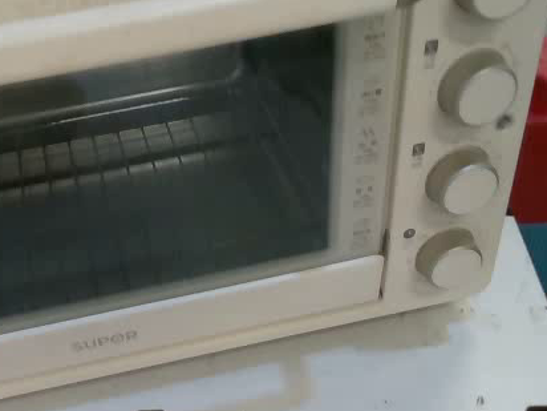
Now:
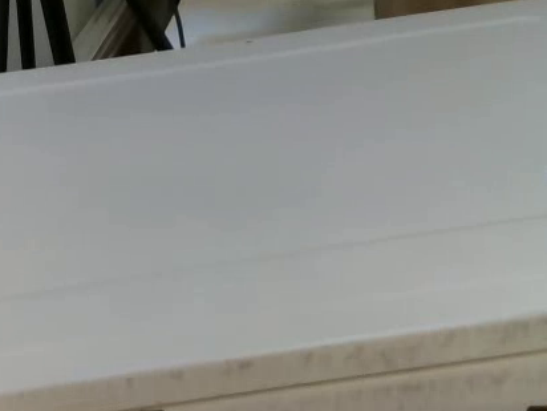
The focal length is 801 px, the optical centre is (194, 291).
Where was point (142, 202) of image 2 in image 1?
out of view
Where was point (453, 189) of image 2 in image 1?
out of view
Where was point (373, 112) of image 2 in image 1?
out of view
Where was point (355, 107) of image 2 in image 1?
out of view
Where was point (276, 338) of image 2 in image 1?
out of view
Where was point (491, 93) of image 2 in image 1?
out of view
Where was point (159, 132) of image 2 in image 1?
out of view
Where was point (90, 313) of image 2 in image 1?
out of view
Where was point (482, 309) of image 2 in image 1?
out of view
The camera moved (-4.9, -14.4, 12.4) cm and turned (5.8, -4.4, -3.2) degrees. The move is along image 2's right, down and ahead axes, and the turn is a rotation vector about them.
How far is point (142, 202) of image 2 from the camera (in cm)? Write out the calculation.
Same point in image 1: out of view, so can't triangulate
Depth by eye ≈ 36.4 cm
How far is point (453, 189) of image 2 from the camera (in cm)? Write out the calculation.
Same point in image 1: out of view, so can't triangulate
Depth by eye ≈ 34.3 cm
